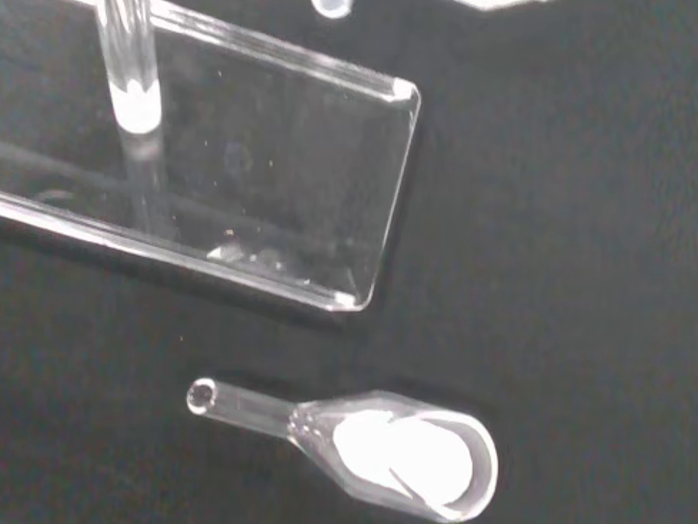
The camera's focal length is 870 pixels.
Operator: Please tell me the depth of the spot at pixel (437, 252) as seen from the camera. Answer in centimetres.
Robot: 33.4
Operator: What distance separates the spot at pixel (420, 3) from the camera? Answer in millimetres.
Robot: 367
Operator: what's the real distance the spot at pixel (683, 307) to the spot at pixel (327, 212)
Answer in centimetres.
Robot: 14.7
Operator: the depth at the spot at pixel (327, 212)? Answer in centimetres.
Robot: 33.1
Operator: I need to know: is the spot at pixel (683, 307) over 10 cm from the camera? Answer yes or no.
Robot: Yes.
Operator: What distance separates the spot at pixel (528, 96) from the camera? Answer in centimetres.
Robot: 36.3
